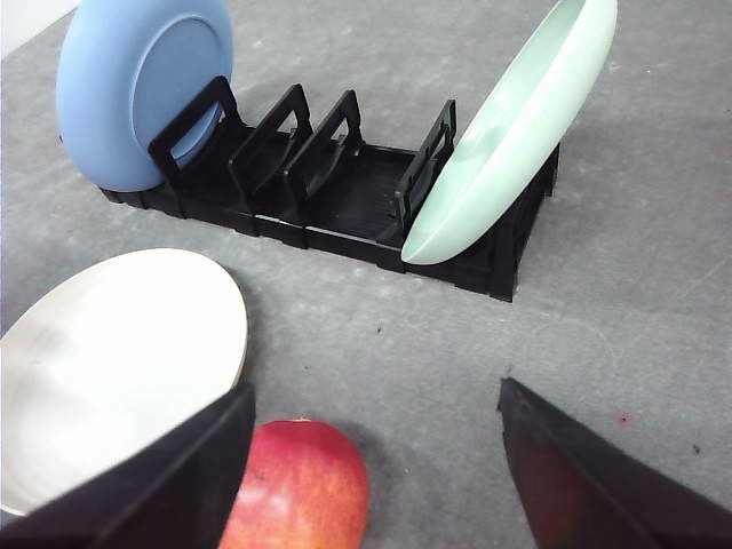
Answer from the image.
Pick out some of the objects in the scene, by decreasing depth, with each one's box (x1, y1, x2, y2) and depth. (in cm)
1. black dish rack: [103, 77, 559, 301]; 44.9 cm
2. white plate: [0, 249, 247, 515]; 39.0 cm
3. blue plate: [56, 0, 233, 192]; 35.8 cm
4. red apple: [220, 420, 369, 549]; 23.1 cm
5. light green plate: [401, 0, 618, 264]; 23.0 cm

